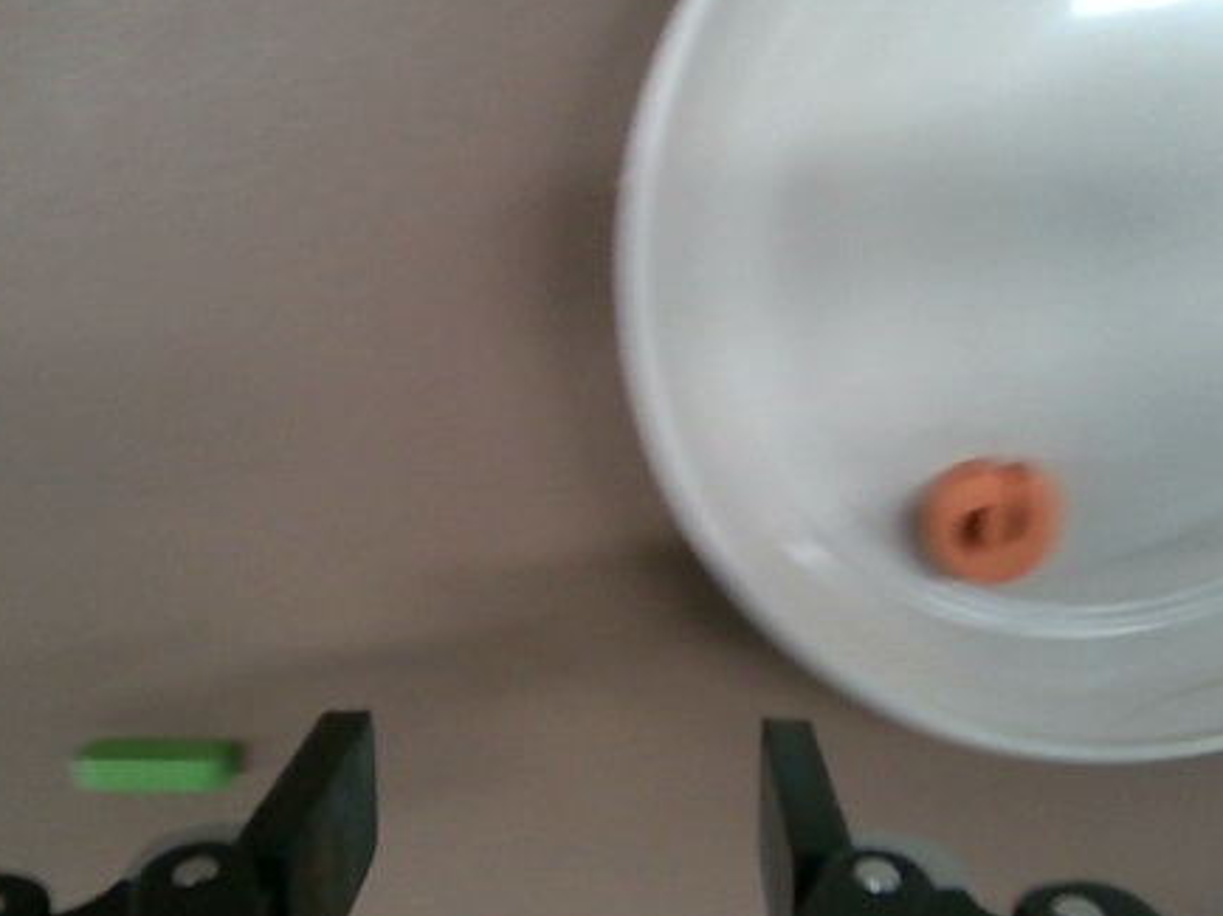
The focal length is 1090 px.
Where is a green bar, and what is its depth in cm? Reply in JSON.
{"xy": [114, 765], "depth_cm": 23.3}
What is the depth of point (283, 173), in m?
0.210
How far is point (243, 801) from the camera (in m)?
0.243
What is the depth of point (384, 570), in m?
0.230
